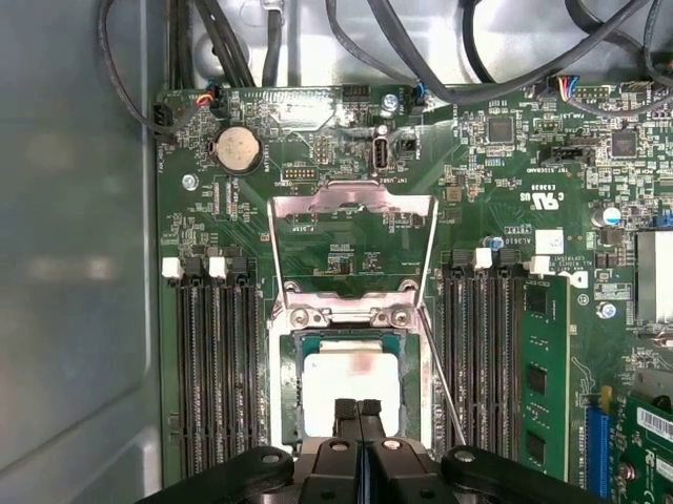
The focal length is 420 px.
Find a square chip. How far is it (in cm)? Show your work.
Position in the image: (625, 139)
Edges: (624, 129), (624, 156)
Apparent size = 156 - 129 = 27 px
Real size ~ 1.3 cm
Distance from the camera = focal length * real size / apparent size = 420 * 1.3 / 27 = 20.2 cm
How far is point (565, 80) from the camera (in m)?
0.175
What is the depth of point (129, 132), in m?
0.177
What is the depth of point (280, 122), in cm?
19.6
